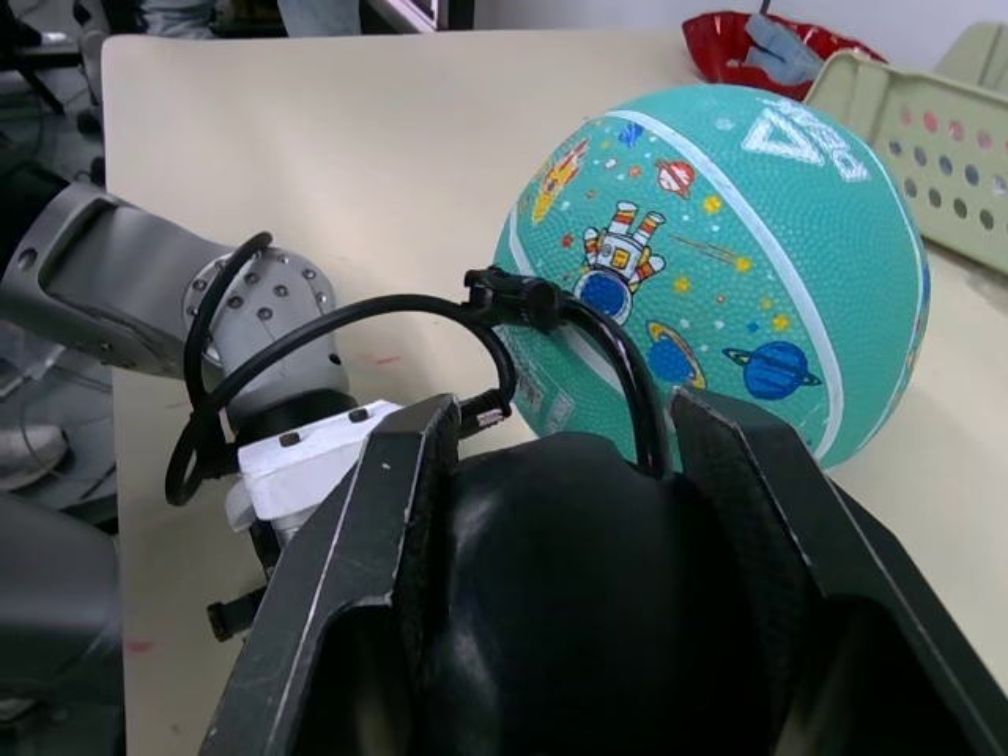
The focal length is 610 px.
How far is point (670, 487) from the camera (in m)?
0.081
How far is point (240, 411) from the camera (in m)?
0.219
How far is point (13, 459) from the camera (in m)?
1.011
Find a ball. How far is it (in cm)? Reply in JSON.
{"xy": [715, 216], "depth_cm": 18.2}
